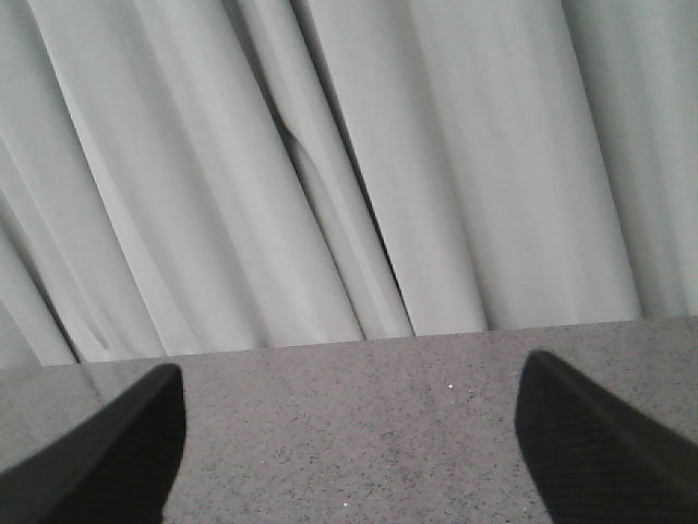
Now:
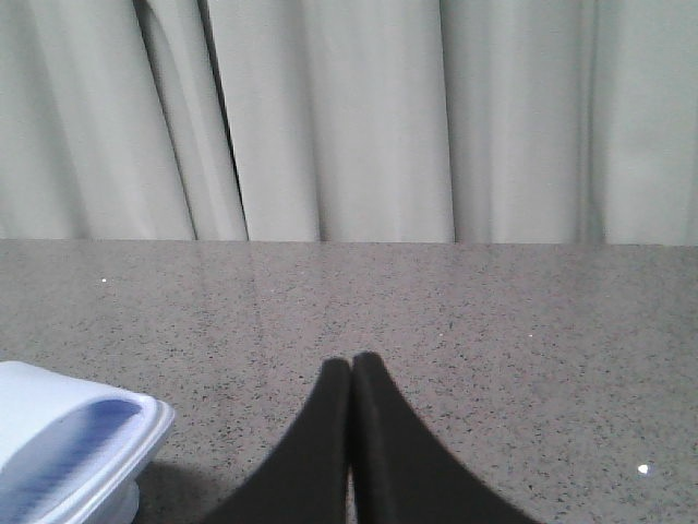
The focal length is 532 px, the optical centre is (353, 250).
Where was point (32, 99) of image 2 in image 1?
[209, 234]
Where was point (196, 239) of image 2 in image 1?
[365, 339]
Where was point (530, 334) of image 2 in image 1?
out of view
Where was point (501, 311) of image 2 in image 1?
out of view
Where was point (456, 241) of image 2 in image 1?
[645, 317]
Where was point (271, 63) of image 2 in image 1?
[414, 171]
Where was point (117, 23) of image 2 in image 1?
[271, 160]
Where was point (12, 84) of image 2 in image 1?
[192, 225]
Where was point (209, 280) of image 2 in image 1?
[387, 390]
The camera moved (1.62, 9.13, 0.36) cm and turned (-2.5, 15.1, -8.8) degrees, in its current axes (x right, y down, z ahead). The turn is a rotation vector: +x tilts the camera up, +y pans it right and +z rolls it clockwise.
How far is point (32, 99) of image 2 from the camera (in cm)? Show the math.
Match in image 1: (209, 234)
Lens distortion: small
With the camera's turn undone = (209, 234) rotated by (2.5, -15.1, 8.8) degrees = (49, 171)
Shift in y = 171 - 99 = 72 px
Pixels from centre = 171 - 250 = -79 px
Depth = (focal length * move down - pixels from centre * move ahead) / shift = (532 * 9.13 - (-79) * 0.36) / 72 = (4857.16 - (-28.44)) / 72 = 4885.6 / 72 = 67.9 cm
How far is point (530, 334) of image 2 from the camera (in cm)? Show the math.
Match in image 1: out of view, so can't triangulate
Estimated depth ~ 44.8 cm
